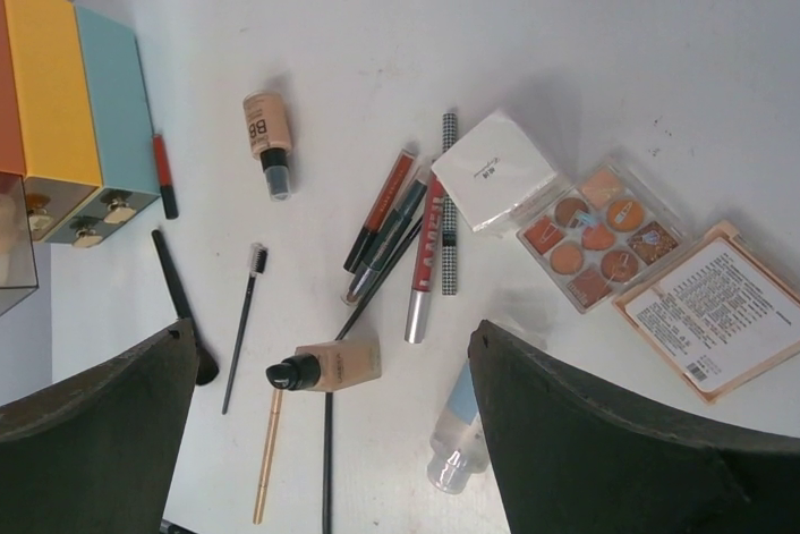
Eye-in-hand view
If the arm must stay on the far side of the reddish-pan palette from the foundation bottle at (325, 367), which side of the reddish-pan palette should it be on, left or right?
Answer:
right
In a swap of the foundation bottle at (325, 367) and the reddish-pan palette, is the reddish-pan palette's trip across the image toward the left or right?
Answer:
left
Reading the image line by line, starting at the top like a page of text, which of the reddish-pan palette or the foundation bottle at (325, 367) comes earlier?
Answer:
the reddish-pan palette
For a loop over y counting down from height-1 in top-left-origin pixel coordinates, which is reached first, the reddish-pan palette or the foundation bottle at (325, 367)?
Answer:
the foundation bottle
